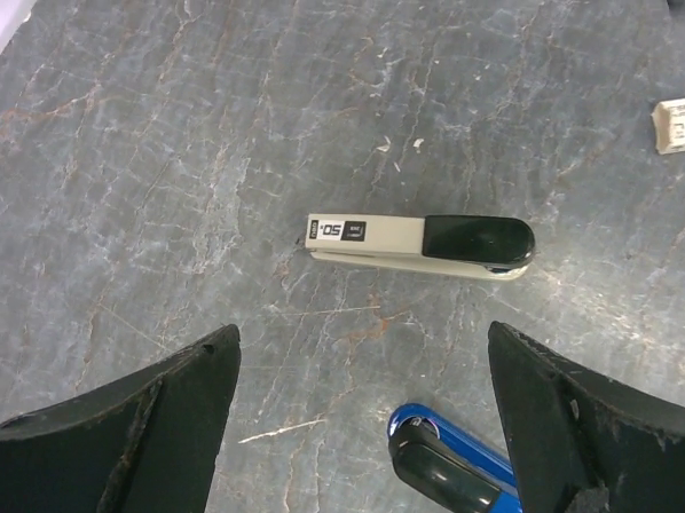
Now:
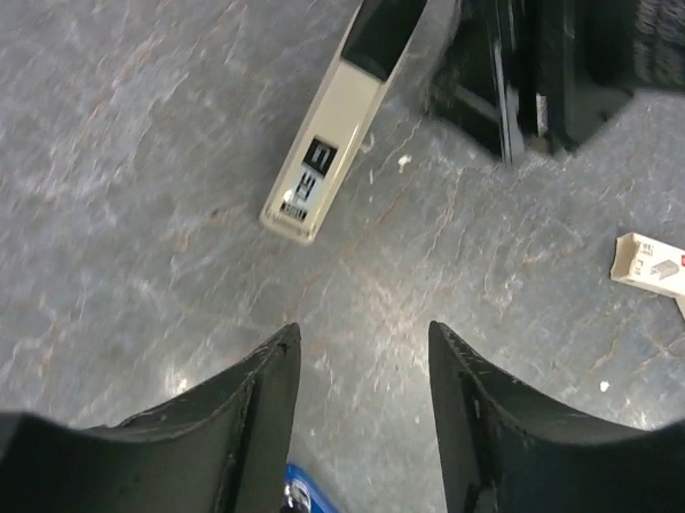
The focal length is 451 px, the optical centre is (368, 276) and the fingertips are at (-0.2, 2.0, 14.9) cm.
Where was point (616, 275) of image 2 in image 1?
[662, 148]
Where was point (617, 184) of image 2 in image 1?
[632, 66]
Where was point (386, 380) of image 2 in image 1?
[468, 317]
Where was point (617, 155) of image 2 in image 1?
[621, 39]
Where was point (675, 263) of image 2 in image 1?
out of view
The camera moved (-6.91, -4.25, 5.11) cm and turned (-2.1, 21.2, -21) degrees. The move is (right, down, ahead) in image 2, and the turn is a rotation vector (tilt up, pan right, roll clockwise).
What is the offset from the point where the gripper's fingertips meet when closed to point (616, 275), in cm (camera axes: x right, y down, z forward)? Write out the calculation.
Match in image 1: (662, 148)
Lens distortion: small
Corrected for the turn = (662, 148) rotated by (2.1, -21.2, 21) degrees = (491, 221)
Parallax in x = 491 − 616 = -125 px
Pixels from centre = 491 − 368 = 123 px
Depth = (focal length × move right − pixels from centre × move ahead) ÷ parallax = (451 × (-6.91) − 123 × 5.11) ÷ (-125) = (-3116.41 − 628.53) ÷ (-125) = -3744.94 ÷ (-125) = 30.0 cm
Right of the camera ≈ 16.7 cm
Down from the camera ≈ 0.0 cm
From the fingertips = (right, down, depth) − fingertips = (16.7, 0.0, 30.0) − (-0.2, 2.0, 14.9) = (16.9, -2.0, 15.1) cm
Between the fingers? no
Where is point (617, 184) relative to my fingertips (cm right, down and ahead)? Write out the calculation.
Match in image 1: (632, 66)
Lens distortion: small
Corrected for the turn = (632, 66) rotated by (2.1, -21.2, 21) degrees = (495, 146)
Parallax in x = 495 − 617 = -122 px
Pixels from centre = 495 − 368 = 127 px
Depth = (focal length × move right − pixels from centre × move ahead) ÷ parallax = (451 × (-6.91) − 127 × 5.11) ÷ (-122) = (-3116.41 − 648.97) ÷ (-122) = -3765.38 ÷ (-122) = 30.9 cm
Right of the camera ≈ 17.3 cm
Down from the camera ≈ -6.3 cm
From the fingertips = (right, down, depth) − fingertips = (17.3, -6.3, 30.9) − (-0.2, 2.0, 14.9) = (17.5, -8.3, 16.0) cm
Between the fingers? no
